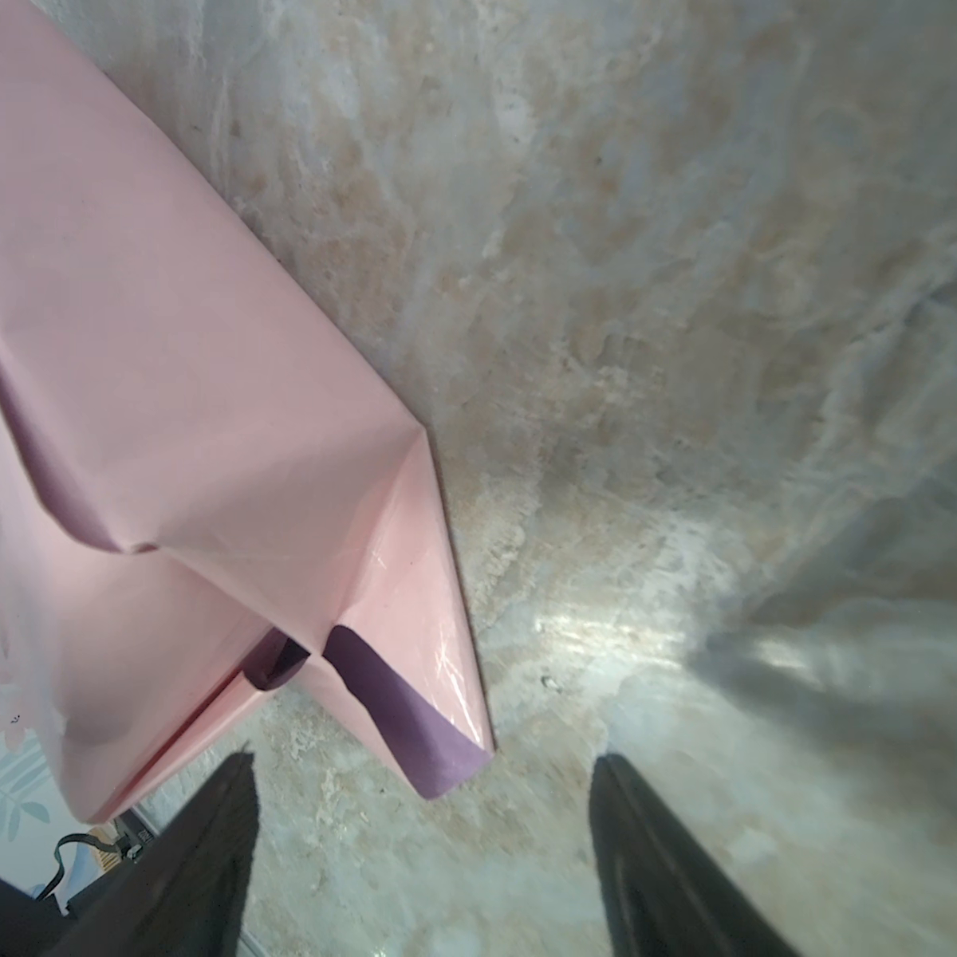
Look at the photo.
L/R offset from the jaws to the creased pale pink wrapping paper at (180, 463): Left by 0.050 m.
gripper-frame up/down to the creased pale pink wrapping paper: Up by 0.043 m.
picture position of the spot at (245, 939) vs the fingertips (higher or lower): Lower.
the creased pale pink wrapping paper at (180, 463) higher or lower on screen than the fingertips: Higher.
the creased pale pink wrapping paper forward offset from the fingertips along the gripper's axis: 0.033 m.
